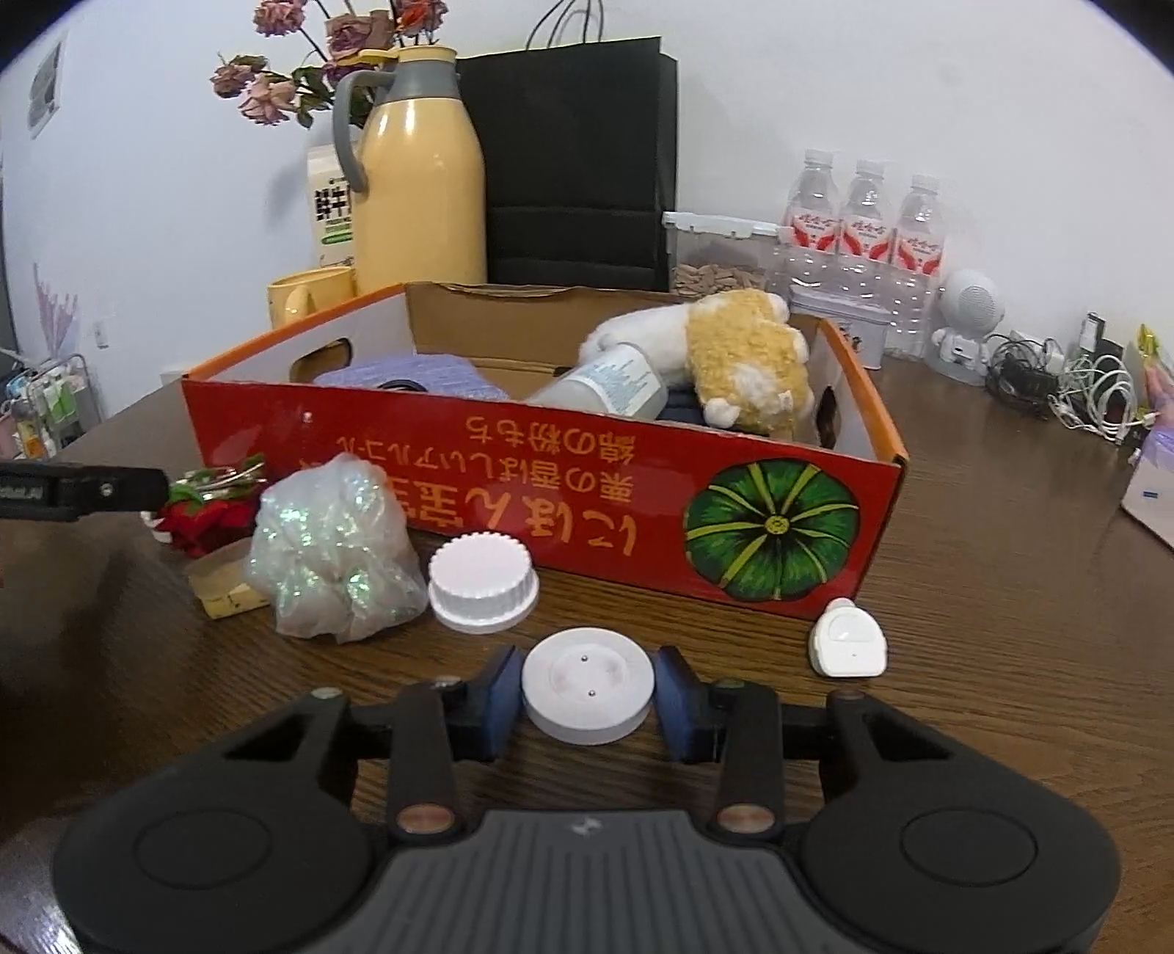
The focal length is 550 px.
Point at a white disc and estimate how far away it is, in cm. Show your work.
Position in the image: (588, 680)
Edge pixels: (588, 627), (588, 744)
Apparent span = 744 - 627 = 117 px
Physical span ≈ 3.2 cm
Distance = focal length × physical span / apparent span = 550 × 3.2 / 117 = 15.0 cm
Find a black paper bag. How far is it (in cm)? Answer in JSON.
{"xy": [577, 127], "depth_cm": 45.3}
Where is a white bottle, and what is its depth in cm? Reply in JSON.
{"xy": [919, 236], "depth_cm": 45.0}
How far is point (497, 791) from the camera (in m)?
0.135
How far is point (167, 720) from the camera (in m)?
0.139
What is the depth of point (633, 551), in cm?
19.3
